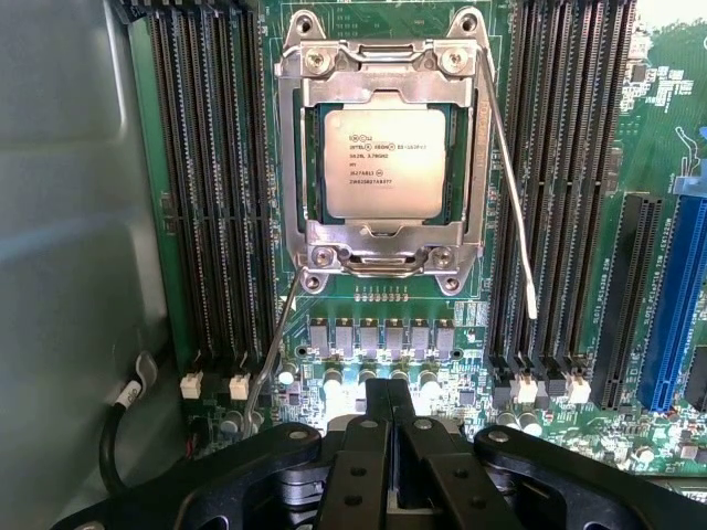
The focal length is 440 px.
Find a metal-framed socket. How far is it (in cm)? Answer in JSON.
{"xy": [381, 237], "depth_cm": 16.4}
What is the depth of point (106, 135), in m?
0.146
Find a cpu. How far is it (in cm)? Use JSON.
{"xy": [383, 149], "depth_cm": 15.2}
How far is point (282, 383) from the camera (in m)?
0.193
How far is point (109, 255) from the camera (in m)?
0.151
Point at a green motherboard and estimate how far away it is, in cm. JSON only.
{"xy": [377, 303], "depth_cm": 17.9}
